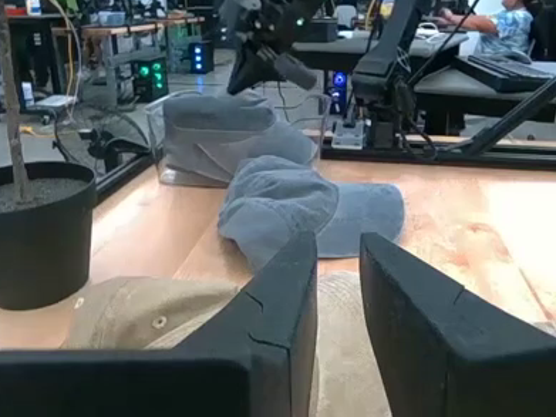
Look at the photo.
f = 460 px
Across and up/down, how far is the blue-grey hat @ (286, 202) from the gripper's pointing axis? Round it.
Left 1 cm / down 14 cm.
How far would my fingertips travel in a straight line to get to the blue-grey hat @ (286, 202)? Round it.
36 cm.
